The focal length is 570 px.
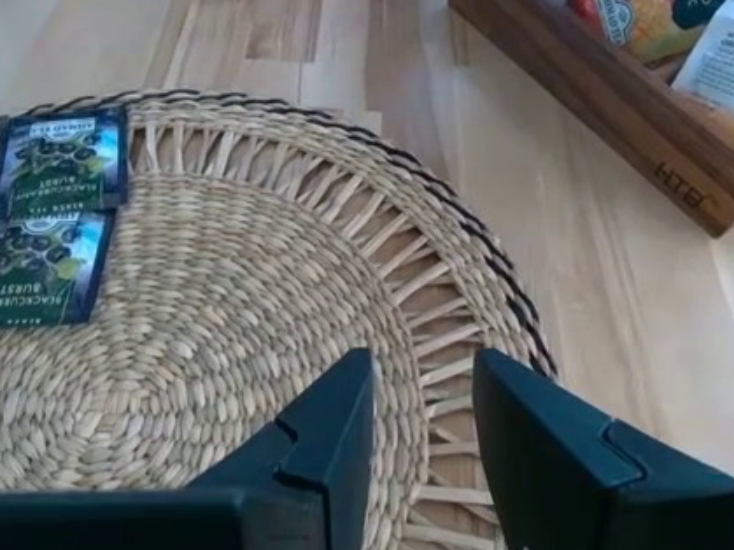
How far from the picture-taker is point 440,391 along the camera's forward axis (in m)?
0.241

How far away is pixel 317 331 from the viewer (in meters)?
0.251

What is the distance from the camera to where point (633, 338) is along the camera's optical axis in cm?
26.1

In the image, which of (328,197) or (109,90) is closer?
(328,197)

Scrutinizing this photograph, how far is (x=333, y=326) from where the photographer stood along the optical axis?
254 mm

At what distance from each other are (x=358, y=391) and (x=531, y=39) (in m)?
0.320

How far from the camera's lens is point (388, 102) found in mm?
336

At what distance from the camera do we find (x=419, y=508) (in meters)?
0.216

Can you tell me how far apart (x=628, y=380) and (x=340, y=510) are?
217 millimetres

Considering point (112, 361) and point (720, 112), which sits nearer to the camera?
point (112, 361)

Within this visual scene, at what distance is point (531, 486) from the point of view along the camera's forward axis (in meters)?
0.077

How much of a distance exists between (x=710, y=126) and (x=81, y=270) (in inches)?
11.88

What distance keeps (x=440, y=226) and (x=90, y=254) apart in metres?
0.165

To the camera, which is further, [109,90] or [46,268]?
[109,90]

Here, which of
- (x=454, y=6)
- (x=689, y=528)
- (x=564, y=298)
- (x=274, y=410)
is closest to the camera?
(x=689, y=528)

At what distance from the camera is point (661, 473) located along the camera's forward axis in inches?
2.38

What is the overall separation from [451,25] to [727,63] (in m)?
0.171

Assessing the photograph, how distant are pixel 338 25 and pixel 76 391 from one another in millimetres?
272

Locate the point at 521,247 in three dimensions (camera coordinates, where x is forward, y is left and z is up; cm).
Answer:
(28.5, -7.7, 1.4)

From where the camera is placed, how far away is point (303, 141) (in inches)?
12.27

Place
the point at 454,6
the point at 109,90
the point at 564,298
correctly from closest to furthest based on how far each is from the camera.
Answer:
the point at 564,298 < the point at 109,90 < the point at 454,6

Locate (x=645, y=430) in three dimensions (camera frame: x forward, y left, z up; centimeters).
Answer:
(23.8, -11.7, -6.5)

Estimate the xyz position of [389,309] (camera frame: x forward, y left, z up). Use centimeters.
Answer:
(26.0, -1.0, -1.5)
